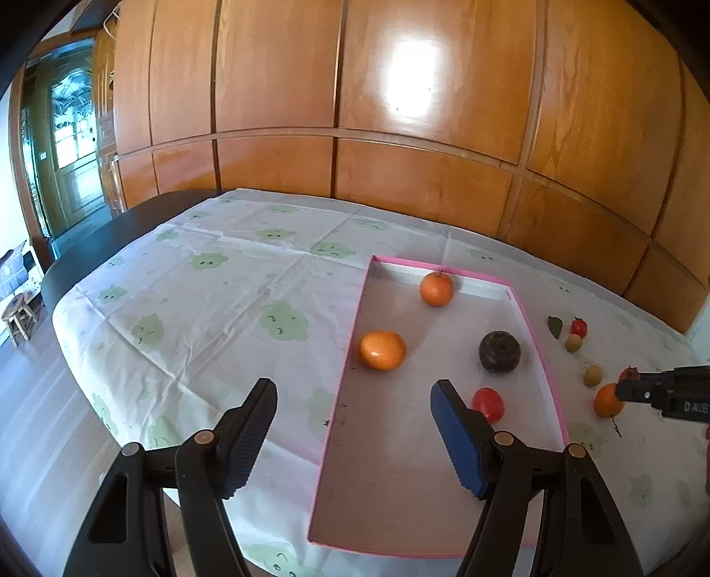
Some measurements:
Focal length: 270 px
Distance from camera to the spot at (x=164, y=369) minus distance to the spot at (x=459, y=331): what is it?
Approximately -6.4 centimetres
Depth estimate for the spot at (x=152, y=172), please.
Approximately 73.6 centimetres
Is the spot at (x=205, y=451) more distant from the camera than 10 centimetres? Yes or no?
No
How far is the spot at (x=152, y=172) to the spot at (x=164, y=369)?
Approximately 97.5 centimetres
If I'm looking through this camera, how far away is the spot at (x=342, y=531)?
Approximately 13.0 centimetres
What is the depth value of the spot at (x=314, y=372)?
Approximately 23.3 centimetres
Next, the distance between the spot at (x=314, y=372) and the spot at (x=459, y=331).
Approximately 15.8 centimetres
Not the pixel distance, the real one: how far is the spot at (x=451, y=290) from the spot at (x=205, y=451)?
Approximately 28.6 centimetres
